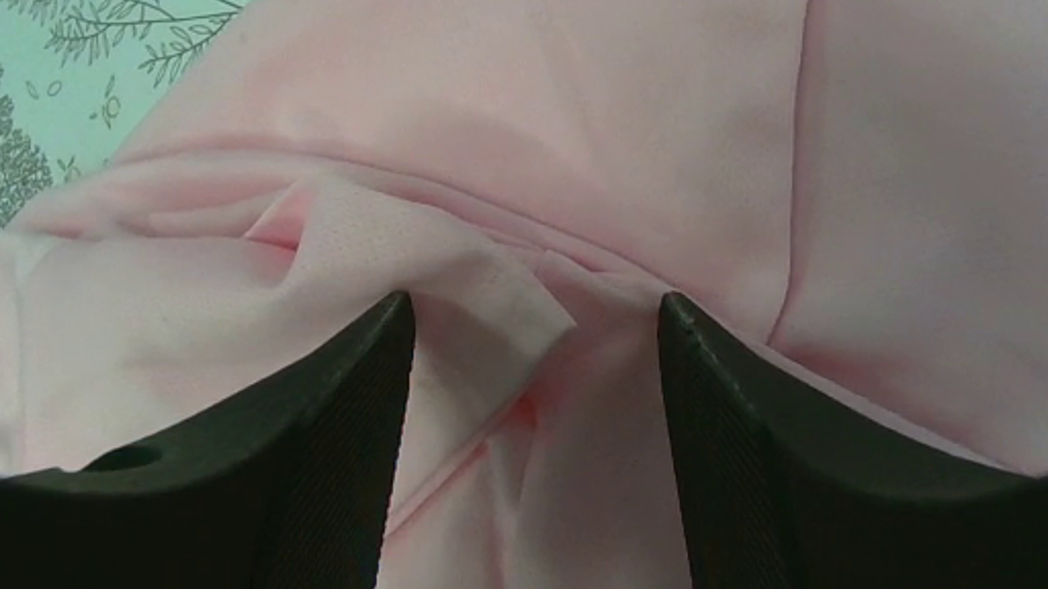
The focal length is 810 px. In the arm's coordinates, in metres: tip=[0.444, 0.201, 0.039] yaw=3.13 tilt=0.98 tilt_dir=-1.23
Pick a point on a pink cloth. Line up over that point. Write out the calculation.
Pink cloth: at (782, 15)
Going straight down, the gripper lands at: (533, 311)
Gap right in the picture ≈ 0.042 m
Gap up in the picture ≈ 0.054 m
Picture right, in the arm's axes = (cos(yaw), sin(yaw)) = (cos(3.13), sin(3.13)) = (-1.000, 0.012)
Picture up, in the arm's axes = (-sin(yaw), cos(yaw)) = (-0.012, -1.000)
Move = gap right * picture right + gap up * picture up = 0.042 * (-1.000, 0.012) + 0.054 * (-0.012, -1.000) = (-0.043, -0.053) m
Goal = tip + move = (0.444, 0.201) + (-0.043, -0.053) = (0.401, 0.148) m
Length of the move = sqrt((-0.043)^2 + (-0.053)^2) = 0.068 m
Lined up before the move (within 0.02 m)? 0.068 >= 0.02, so no
